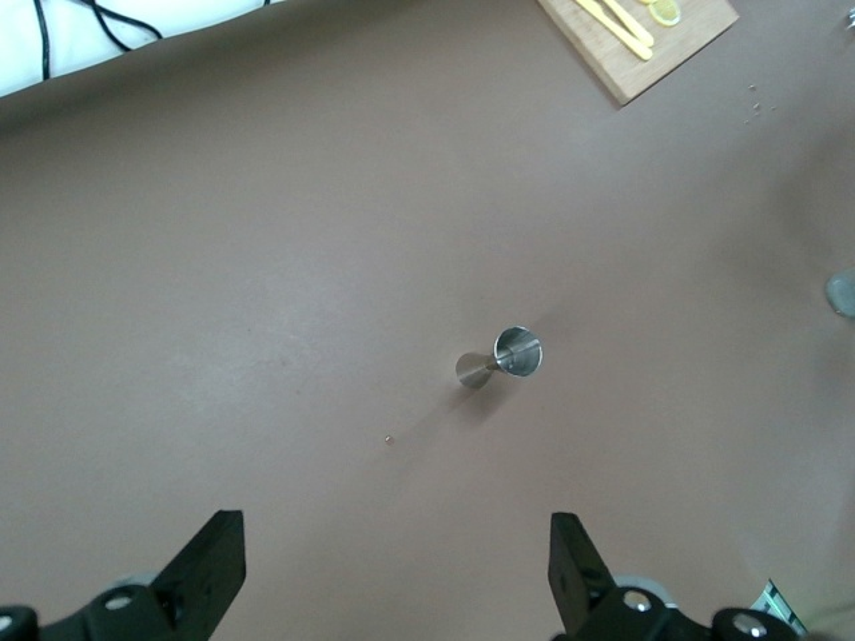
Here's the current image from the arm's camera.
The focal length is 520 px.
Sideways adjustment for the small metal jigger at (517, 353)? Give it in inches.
Roughly 3.6 in to the right for the small metal jigger at (517, 353).

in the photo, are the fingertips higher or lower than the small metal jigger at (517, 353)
The fingertips are lower in the photo.

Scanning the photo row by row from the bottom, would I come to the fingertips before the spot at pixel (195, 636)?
No.

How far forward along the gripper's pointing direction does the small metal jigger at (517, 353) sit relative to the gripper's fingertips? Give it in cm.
About 32.9 cm, forward only.

